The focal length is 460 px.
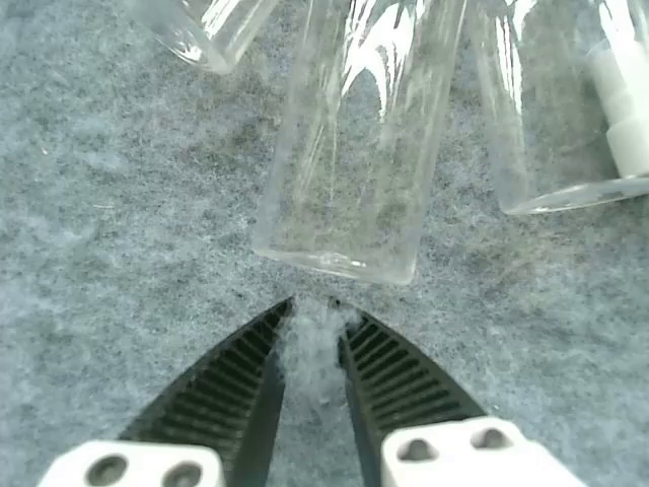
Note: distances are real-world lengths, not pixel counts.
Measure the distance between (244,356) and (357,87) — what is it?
0.09 meters

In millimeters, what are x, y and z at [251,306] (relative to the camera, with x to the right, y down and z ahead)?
(-22, 20, 140)

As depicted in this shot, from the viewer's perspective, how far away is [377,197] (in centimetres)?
14.2

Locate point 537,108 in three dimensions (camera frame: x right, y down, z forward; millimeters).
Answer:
(67, -42, 144)

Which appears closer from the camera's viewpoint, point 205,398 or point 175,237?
point 205,398

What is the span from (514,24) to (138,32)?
0.12 m

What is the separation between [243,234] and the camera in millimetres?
142

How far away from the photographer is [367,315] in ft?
0.41

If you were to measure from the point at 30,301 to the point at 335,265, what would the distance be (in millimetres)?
94

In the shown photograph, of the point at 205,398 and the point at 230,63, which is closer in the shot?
the point at 205,398

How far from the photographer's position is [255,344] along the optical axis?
11.4 cm

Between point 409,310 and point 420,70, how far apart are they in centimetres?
7.6

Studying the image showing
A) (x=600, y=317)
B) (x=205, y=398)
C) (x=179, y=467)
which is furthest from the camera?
(x=600, y=317)

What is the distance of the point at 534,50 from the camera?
146mm

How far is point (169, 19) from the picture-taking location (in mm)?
149

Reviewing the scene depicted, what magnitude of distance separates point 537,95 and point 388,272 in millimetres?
73

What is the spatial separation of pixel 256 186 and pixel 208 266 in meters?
0.03

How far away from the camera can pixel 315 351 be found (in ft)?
0.41

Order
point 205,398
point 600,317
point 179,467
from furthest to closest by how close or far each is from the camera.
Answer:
point 600,317 → point 205,398 → point 179,467

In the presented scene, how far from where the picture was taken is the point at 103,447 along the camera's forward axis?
0.07 metres

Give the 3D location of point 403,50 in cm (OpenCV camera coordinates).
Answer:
(2.5, -6.2, 14.7)

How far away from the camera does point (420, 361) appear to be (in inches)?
4.04
